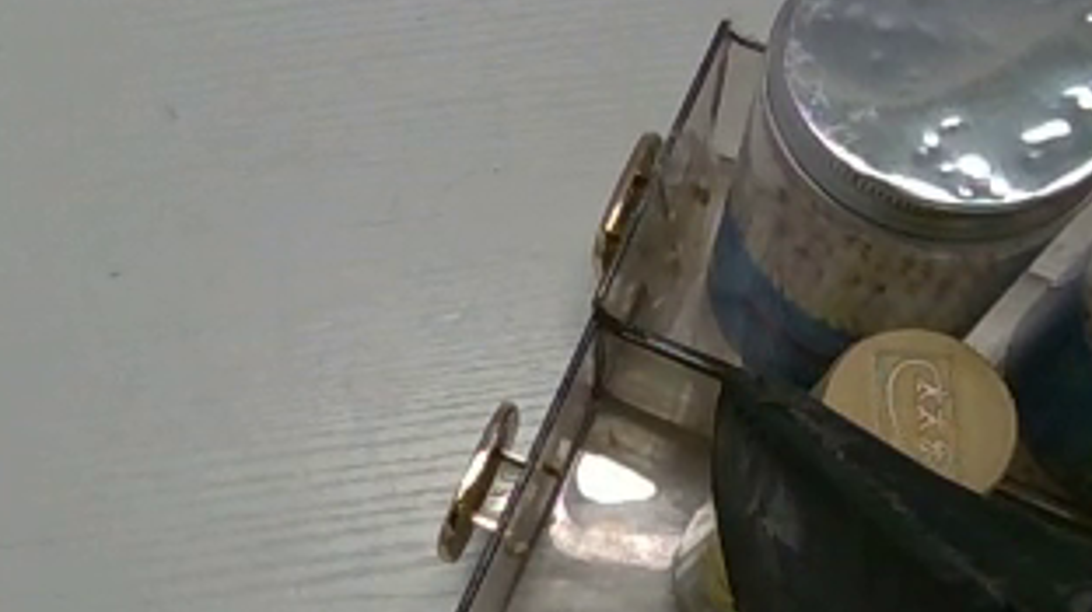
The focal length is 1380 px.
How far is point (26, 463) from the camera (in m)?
0.372
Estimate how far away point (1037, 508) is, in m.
0.273
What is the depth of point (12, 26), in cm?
42.6
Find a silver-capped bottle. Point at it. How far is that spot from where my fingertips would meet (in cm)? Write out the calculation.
Where the fingertips would meet: at (326, 398), depth ≈ 14.9 cm
Silver-capped bottle: at (957, 64), depth ≈ 21.6 cm
Ahead = object depth − fingertip depth = 21.6 − 14.9 = 6.7 cm
Right of the fingertips ≈ 9.7 cm
Down from the fingertips ≈ -4.5 cm
Straight-line distance = √(ahead² + right² + down²) = √(6.7² + 9.7² + (-4.5)²) = 12.6 cm
